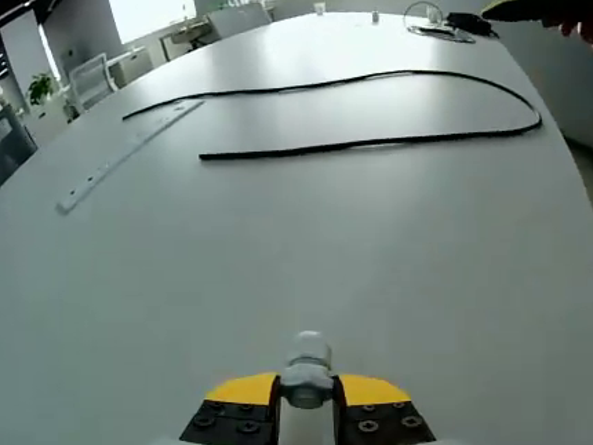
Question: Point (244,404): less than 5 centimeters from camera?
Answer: no

